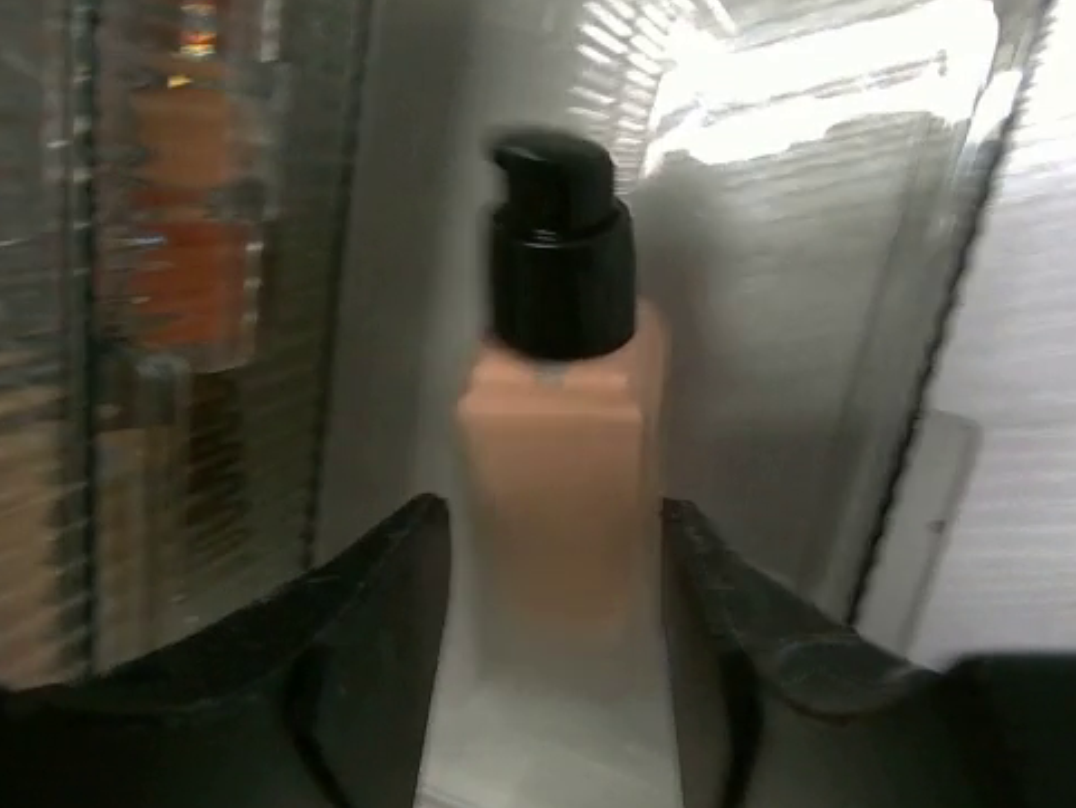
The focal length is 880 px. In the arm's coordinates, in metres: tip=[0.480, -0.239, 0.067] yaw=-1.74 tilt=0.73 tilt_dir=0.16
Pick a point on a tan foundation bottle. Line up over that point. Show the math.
Tan foundation bottle: pixel (552, 478)
Spot straight below the gripper: (552, 517)
Error right in the picture ~ 0.003 m
Error up in the picture ~ 0.009 m
Picture right, in the arm's axes = (cos(yaw), sin(yaw)) = (cos(-1.74), sin(-1.74)) = (-0.168, -0.986)
Picture up, in the arm's axes = (-sin(yaw), cos(yaw)) = (0.986, -0.168)
Move = error right * picture right + error up * picture up = 0.003 * (-0.168, -0.986) + 0.009 * (0.986, -0.168) = (0.008, -0.004) m
New position = tip + move = (0.480, -0.239) + (0.008, -0.004) = (0.488, -0.243) m
Distance to move = sqrt(0.008**2 + (-0.004)**2) = 0.009 m
Lined up to begin with (within 0.02 m)? 0.009 < 0.02, so yes
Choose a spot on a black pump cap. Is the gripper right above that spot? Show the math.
Black pump cap: pixel (556, 244)
Spot straight below the gripper: (552, 517)
Error right in the picture ~ 0.006 m
Error up in the picture ~ 0.046 m
Picture right, in the arm's axes = (cos(yaw), sin(yaw)) = (cos(-1.74), sin(-1.74)) = (-0.168, -0.986)
Picture up, in the arm's axes = (-sin(yaw), cos(yaw)) = (0.986, -0.168)
Move = error right * picture right + error up * picture up = 0.006 * (-0.168, -0.986) + 0.046 * (0.986, -0.168) = (0.044, -0.014) m
New position = tip + move = (0.480, -0.239) + (0.044, -0.014) = (0.524, -0.253) m
Distance to move = sqrt(0.044**2 + (-0.014)**2) = 0.046 m
Lined up (within 0.02 m)? 0.046 >= 0.02, so no
